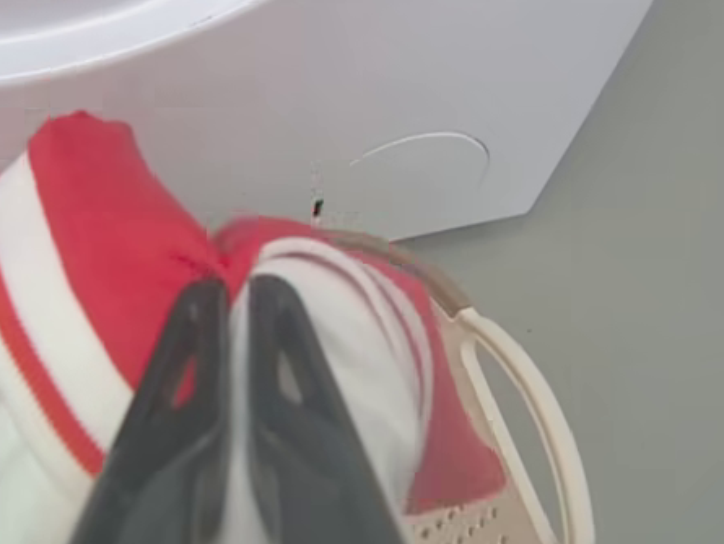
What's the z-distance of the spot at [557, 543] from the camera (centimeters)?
34.1 cm
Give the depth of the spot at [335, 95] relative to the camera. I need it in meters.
0.390 m
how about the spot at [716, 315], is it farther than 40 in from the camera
no
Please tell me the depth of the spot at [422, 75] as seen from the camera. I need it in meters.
0.401 m
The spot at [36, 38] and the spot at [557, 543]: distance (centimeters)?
29.7 cm
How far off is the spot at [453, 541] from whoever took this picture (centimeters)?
41.7 cm
